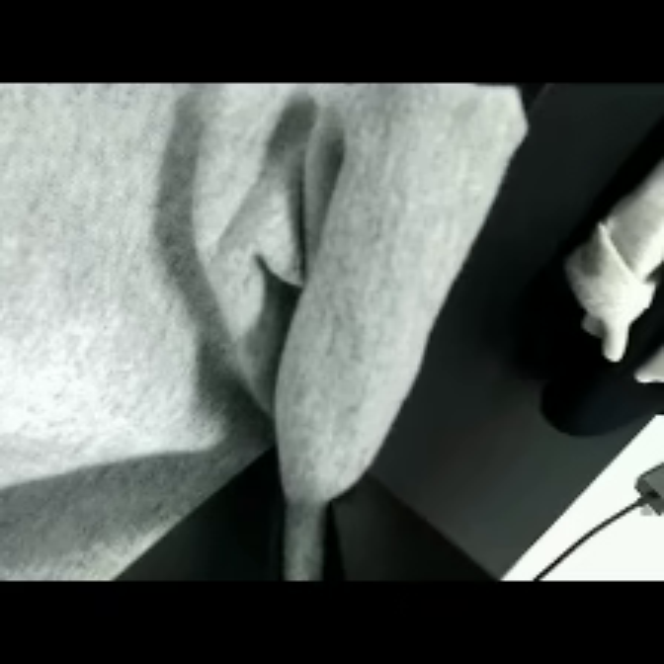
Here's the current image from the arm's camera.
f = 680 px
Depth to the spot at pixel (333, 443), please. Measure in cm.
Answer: 15.5
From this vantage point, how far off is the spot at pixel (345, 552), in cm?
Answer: 14.2
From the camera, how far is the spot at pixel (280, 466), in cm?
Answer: 17.1
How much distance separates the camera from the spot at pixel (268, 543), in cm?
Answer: 14.9
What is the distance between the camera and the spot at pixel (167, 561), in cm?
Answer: 12.9
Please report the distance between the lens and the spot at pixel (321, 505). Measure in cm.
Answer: 16.4
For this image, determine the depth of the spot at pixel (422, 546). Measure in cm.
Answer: 13.2
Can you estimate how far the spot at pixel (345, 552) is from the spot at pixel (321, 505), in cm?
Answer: 2.2
